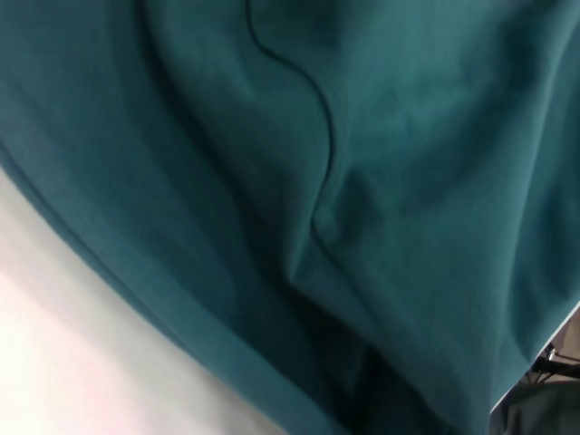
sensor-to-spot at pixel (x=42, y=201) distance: 5.3 inches
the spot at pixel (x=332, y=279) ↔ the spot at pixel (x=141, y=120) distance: 2.9 inches
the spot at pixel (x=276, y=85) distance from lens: 6.2 inches
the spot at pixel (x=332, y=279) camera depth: 6.8 inches
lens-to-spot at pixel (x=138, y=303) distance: 6.0 inches
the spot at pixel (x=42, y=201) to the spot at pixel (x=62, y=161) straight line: 0.4 inches
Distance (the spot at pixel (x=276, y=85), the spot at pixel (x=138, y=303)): 2.8 inches
